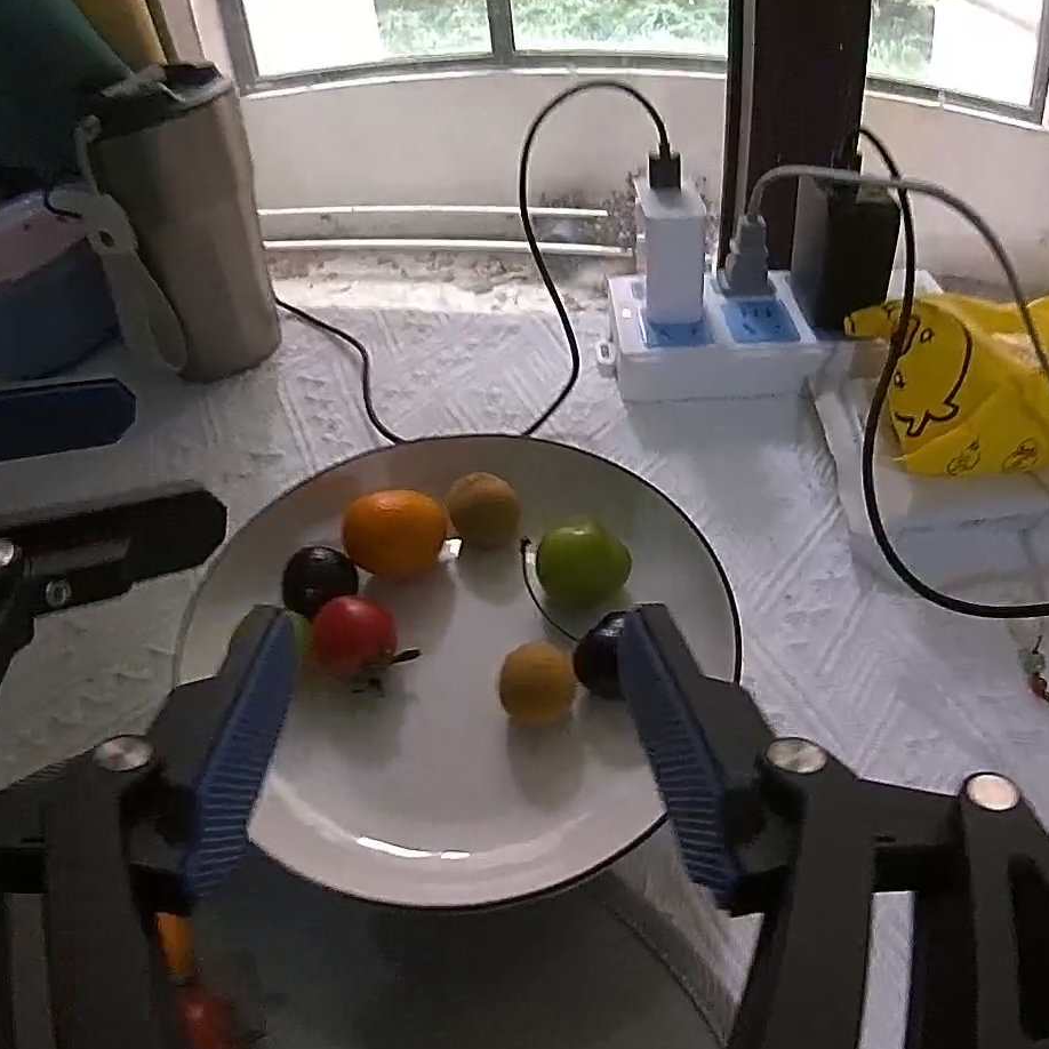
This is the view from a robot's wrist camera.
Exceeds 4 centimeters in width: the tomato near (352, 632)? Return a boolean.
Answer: false
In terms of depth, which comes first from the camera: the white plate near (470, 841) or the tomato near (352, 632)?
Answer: the white plate
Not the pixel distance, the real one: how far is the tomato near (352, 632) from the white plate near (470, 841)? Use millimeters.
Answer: 74 millimeters
